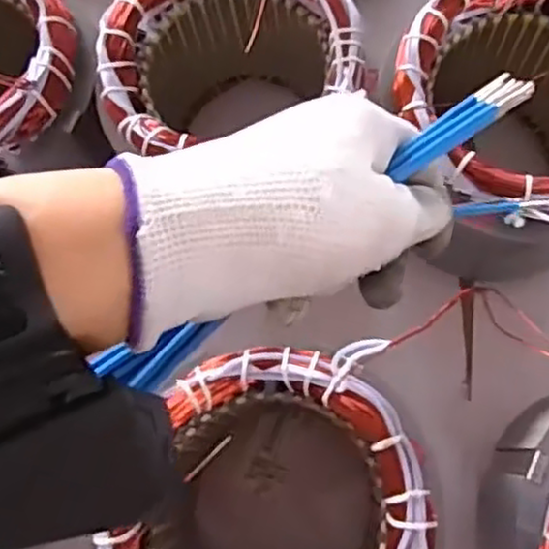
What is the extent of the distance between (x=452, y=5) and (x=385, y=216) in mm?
207

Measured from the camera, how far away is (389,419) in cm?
32.3

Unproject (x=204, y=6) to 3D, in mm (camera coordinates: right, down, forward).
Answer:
(-41, -159, 412)

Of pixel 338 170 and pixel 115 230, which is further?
pixel 338 170

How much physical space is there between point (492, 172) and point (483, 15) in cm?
11.0

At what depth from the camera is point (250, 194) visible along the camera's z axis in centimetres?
18.9

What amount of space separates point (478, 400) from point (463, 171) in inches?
7.44

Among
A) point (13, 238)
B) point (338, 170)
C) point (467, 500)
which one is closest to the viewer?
point (13, 238)

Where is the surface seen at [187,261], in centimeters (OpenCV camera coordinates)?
(-2.1, -0.4, 18.1)

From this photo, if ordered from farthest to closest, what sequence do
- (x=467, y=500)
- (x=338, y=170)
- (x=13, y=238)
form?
1. (x=467, y=500)
2. (x=338, y=170)
3. (x=13, y=238)

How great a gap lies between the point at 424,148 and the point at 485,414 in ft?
0.943

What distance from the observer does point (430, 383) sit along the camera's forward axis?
481mm

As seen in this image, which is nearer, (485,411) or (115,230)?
(115,230)

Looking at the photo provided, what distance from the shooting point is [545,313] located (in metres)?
0.456

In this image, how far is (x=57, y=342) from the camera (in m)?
0.186

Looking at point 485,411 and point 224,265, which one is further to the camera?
point 485,411

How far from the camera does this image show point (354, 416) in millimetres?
329

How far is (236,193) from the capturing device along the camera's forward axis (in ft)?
0.614

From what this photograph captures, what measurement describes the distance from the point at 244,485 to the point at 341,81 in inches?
10.31

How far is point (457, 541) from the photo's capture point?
453 millimetres

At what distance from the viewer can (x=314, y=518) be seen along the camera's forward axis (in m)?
0.482

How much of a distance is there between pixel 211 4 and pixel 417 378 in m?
0.272

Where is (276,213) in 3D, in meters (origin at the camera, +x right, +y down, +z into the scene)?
(0.001, -0.017, 0.190)
